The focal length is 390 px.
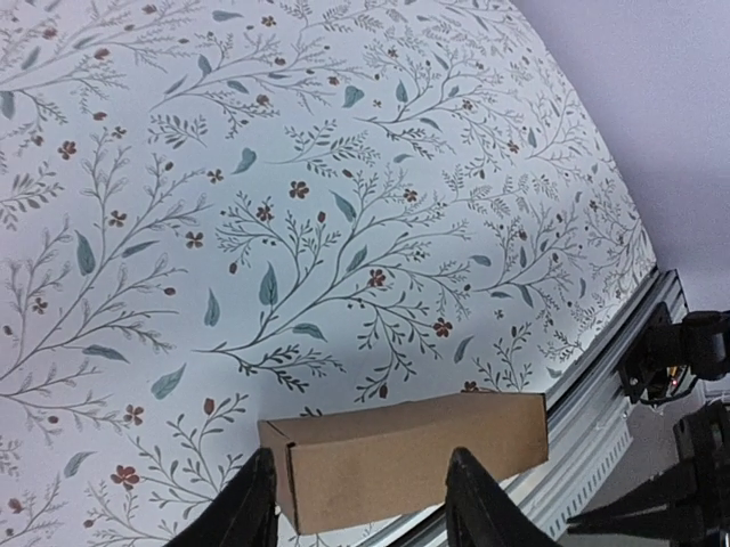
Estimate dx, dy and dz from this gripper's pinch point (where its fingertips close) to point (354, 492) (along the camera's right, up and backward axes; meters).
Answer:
(-0.004, -0.063, -0.084)

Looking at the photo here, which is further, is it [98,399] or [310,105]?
[310,105]

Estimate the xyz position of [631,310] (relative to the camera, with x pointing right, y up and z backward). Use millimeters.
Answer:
(388, -61, -465)

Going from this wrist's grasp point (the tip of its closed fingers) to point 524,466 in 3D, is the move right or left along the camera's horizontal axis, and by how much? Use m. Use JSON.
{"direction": "right", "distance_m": 0.108}

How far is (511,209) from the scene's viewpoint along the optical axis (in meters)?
0.403

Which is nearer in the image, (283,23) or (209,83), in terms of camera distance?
(209,83)

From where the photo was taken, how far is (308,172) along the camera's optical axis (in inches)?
12.48

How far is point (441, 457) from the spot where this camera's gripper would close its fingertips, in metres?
0.129

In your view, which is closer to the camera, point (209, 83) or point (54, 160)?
point (54, 160)

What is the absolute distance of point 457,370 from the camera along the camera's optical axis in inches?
12.86

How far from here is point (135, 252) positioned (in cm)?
24.7

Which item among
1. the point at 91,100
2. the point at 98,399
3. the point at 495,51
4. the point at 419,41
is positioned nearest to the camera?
the point at 98,399

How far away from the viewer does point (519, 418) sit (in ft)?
0.737

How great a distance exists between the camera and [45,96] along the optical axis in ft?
0.776

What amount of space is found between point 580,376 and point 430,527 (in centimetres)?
24.1

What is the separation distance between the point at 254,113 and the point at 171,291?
16.7 centimetres

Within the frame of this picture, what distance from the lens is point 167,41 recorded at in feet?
0.962

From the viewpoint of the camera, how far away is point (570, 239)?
1.430ft

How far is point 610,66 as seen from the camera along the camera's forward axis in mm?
523

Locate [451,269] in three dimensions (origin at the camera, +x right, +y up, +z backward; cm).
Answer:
(8.2, -0.2, -34.9)

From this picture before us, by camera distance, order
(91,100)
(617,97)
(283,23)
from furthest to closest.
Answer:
1. (617,97)
2. (283,23)
3. (91,100)

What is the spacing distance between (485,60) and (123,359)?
1.757ft

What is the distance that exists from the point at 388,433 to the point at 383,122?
0.937ft

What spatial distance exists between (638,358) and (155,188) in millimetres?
591

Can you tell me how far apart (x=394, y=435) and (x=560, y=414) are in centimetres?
27.5

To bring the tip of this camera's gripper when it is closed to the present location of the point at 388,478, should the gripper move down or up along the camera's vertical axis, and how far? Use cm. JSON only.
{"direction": "down", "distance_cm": 5.9}

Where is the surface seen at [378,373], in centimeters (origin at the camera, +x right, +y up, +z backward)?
(1.3, -8.3, -29.8)
